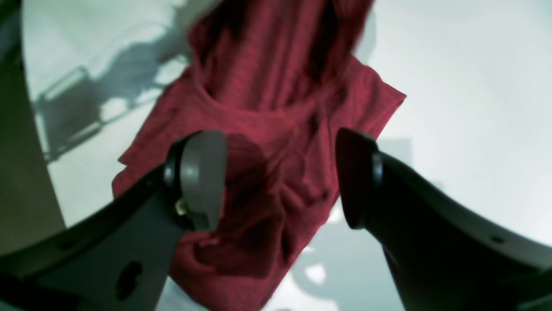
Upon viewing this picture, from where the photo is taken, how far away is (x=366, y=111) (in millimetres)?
203

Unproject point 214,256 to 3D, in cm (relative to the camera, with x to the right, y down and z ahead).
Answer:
(-5.4, 8.7, 20.4)

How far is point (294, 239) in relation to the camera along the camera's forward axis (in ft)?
0.64

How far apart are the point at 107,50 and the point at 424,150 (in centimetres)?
35.6

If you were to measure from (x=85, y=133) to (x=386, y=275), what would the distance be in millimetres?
331

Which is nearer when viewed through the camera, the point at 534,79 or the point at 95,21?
the point at 534,79

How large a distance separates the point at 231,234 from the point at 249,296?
0.05m

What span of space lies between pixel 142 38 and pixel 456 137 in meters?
0.33

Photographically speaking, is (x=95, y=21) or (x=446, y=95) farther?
(x=95, y=21)

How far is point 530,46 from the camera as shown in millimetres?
186

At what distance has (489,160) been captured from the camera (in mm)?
177

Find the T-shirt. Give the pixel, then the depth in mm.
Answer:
(276, 116), 216 mm

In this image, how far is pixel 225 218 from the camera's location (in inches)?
8.20

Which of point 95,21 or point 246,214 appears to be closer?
point 246,214

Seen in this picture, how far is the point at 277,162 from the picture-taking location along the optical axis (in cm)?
20.7

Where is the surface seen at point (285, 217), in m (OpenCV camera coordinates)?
(0.008, 0.052, 0.198)

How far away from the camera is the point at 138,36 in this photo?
0.28 meters

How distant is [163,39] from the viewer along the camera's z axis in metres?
0.27
